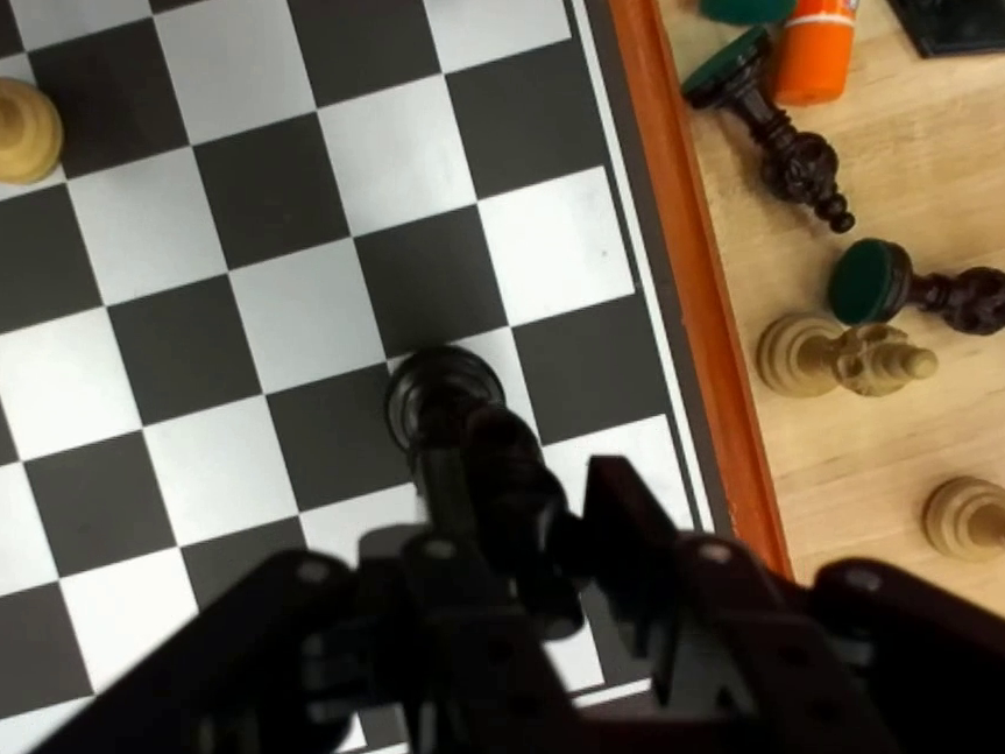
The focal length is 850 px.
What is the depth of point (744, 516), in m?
0.27
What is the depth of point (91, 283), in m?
0.26
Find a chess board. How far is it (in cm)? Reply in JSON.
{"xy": [347, 188], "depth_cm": 26.0}
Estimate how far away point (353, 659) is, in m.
0.12
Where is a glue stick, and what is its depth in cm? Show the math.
Pixel: (819, 44)
Opposite edges: (781, 46), (850, 57)
Apparent size = √((850 − 781)² + (57 − 46)²) = 70 px
True size ≈ 2.0 cm
Depth = focal length × true size ÷ apparent size = 850 × 2.0 ÷ 70 = 24.3 cm
